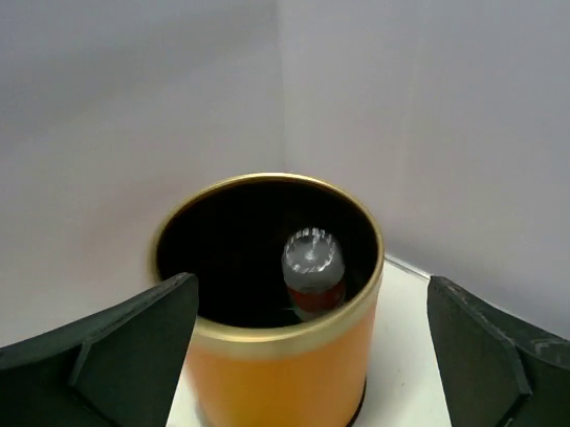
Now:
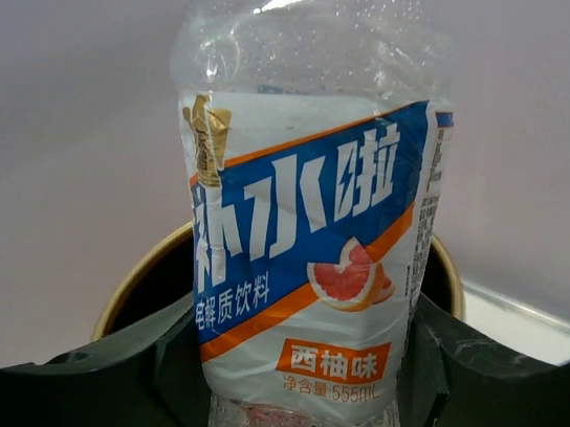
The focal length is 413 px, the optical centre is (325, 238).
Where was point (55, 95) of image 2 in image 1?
[75, 79]
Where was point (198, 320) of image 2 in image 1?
on the gripper
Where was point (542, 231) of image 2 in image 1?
[435, 217]
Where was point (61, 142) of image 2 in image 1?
[75, 117]
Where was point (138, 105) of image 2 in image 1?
[136, 91]
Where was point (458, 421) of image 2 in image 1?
on the gripper
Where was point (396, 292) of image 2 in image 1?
moved
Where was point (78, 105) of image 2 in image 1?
[91, 87]
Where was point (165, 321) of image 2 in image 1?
on the gripper
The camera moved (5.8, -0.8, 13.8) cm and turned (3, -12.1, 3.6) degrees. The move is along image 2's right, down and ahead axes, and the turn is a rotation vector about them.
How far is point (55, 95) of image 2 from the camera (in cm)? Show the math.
Match in image 1: (75, 79)
Lens distortion: small
With the camera's turn undone = (75, 79) rotated by (-3, 12.1, -3.6) degrees = (178, 129)
Shift in x = 178 - 55 = 123 px
Pixels from centre = 178 - 325 = -147 px
Depth = (focal length · move right - pixels from centre · move ahead) / shift = (413 · 5.8 - (-147) · 13.8) / 123 = (2395.4 - (-2028.6)) / 123 = 4424 / 123 = 36.0 cm
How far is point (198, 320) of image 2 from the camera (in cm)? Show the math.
Match in image 1: it moves with the camera, so can't triangulate
Depth by eye ≈ 9.9 cm
